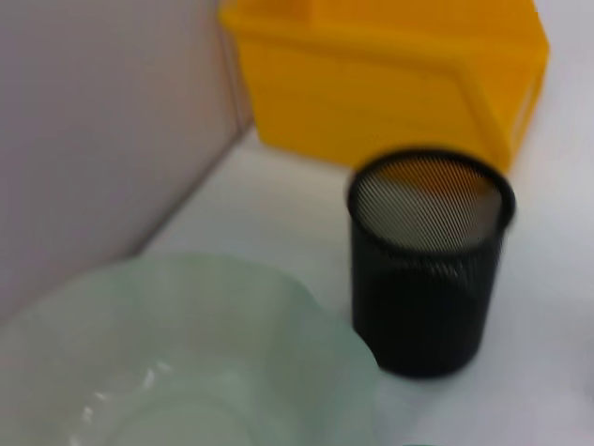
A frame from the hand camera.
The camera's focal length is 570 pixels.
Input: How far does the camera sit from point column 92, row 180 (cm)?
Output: ~36.9 centimeters
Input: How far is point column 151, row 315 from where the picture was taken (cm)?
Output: ~34.3 centimeters
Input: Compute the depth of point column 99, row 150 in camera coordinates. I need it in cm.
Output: ~36.7 centimeters
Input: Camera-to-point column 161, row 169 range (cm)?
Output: ~43.0 centimeters
